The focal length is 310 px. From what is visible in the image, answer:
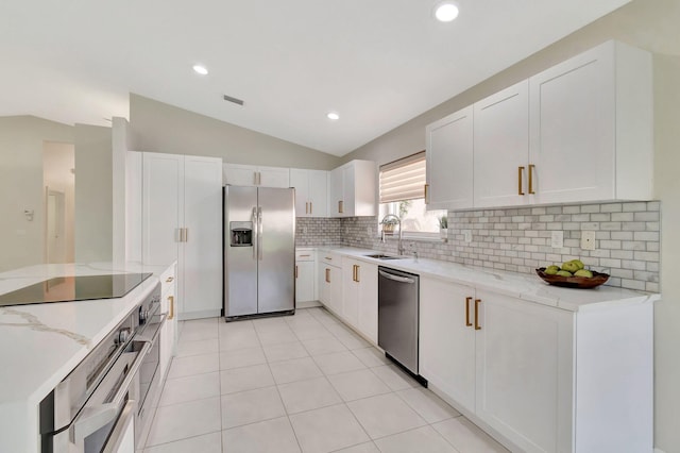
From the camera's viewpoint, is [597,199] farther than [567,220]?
No

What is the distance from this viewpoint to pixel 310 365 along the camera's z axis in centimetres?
275

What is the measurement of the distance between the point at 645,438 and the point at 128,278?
9.45ft

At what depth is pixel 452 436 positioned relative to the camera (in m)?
1.83

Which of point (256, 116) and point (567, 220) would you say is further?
point (256, 116)

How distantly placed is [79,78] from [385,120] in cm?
383

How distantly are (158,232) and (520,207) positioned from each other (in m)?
3.86

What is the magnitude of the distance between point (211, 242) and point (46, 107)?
13.0 feet

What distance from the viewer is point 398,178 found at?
3.77 metres

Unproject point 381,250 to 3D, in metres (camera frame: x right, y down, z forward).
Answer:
(0.55, 0.31, 4.09)

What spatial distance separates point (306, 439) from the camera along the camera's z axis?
1.81 m

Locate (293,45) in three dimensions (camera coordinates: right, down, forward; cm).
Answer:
(-37, -147, 253)

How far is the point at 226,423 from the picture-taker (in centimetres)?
196

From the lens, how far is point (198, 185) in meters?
4.00

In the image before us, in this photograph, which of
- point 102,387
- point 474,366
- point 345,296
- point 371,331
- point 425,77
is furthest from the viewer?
point 345,296

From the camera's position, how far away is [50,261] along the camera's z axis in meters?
6.40

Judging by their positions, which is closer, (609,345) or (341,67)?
(609,345)

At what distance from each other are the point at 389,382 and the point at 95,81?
489cm

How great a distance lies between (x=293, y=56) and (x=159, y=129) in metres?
2.75

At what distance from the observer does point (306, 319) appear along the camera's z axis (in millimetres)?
4062

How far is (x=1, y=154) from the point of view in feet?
18.3

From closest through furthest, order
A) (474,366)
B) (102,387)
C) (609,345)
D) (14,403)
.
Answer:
1. (14,403)
2. (102,387)
3. (609,345)
4. (474,366)

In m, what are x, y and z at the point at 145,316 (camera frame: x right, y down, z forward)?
(-1.02, 0.47, 1.63)
